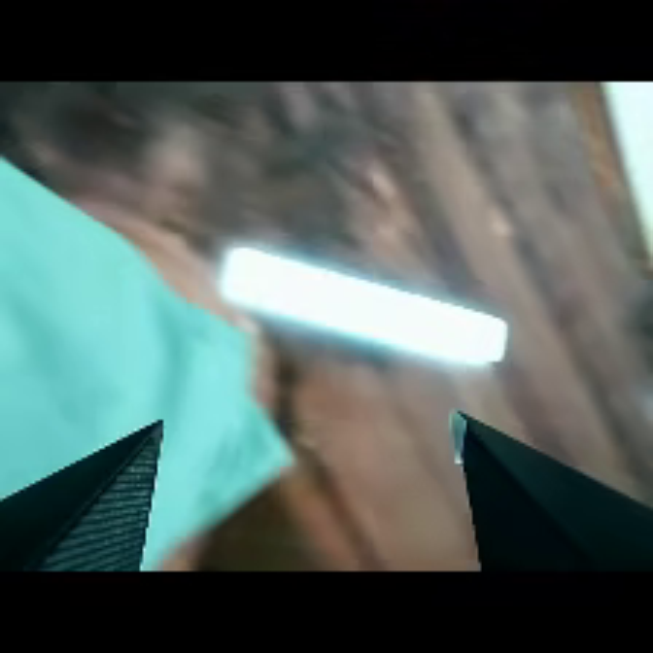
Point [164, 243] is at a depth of 393 millimetres.
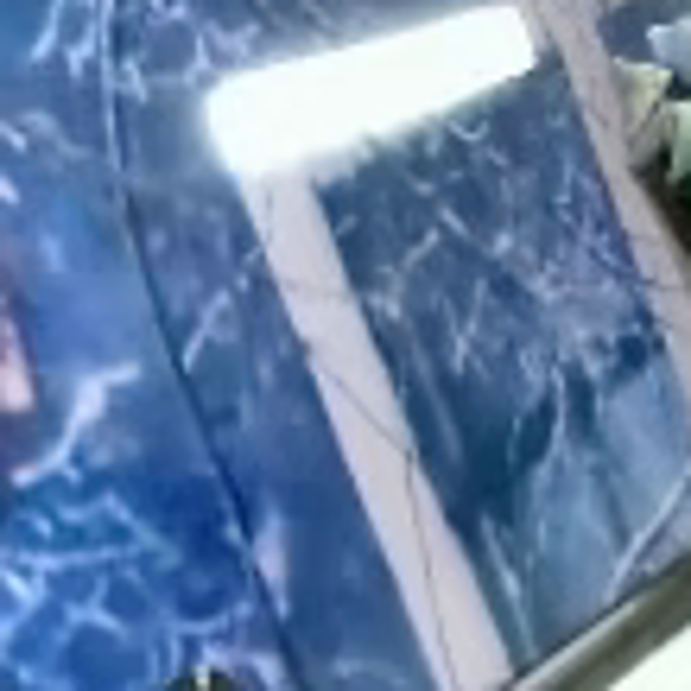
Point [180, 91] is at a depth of 700 millimetres.
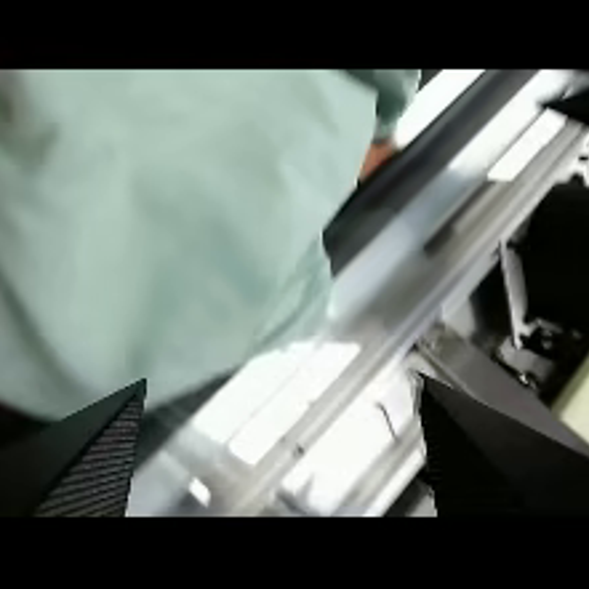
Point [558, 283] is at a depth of 572 millimetres.
